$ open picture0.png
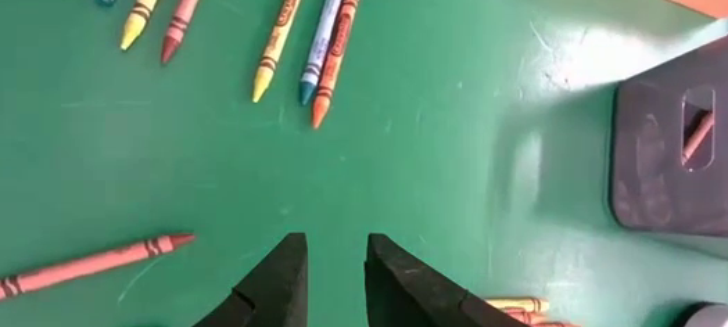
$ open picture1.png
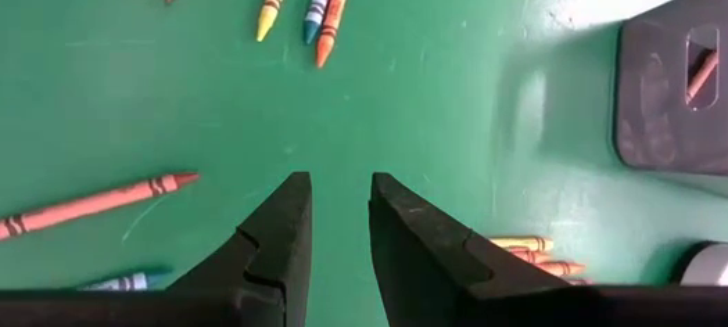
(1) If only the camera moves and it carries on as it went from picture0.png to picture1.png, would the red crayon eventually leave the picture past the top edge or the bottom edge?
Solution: The top edge.
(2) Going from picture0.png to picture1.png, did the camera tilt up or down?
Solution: Down.
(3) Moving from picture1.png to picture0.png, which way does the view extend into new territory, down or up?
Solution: Up.
